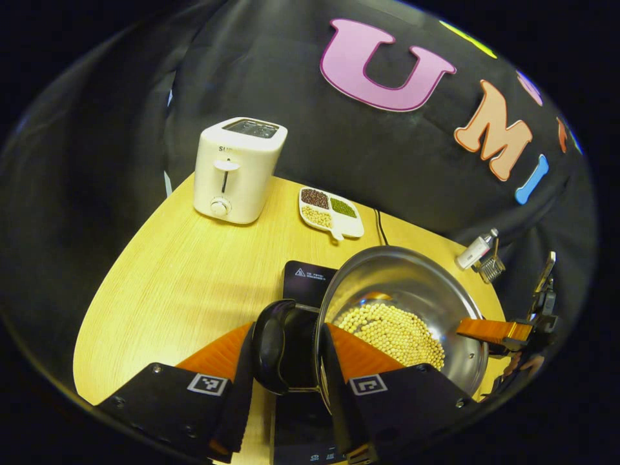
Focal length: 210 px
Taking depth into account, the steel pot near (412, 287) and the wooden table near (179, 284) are 28.5 cm apart.
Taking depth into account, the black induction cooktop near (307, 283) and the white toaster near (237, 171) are 18.0 cm apart.
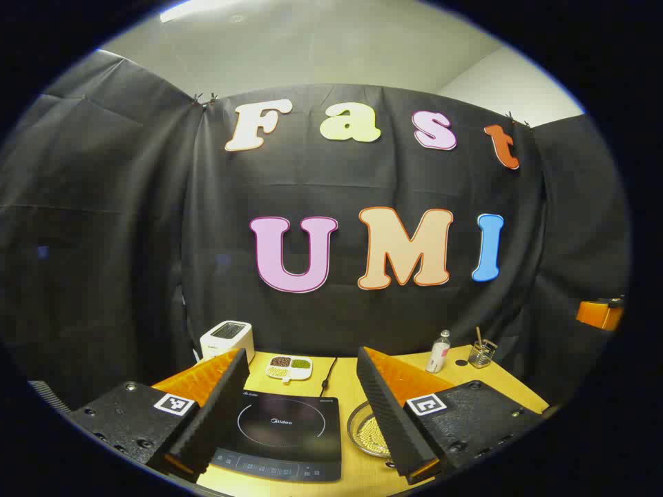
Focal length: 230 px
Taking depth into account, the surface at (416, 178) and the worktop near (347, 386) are 81.8 cm apart.
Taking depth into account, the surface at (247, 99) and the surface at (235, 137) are 27.9 cm apart.
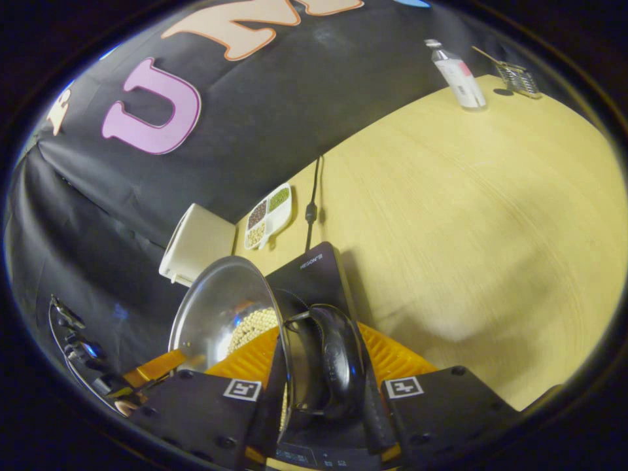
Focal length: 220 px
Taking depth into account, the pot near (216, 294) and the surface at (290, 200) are 27.5 cm apart.
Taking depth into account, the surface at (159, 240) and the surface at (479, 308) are 87.7 cm apart.
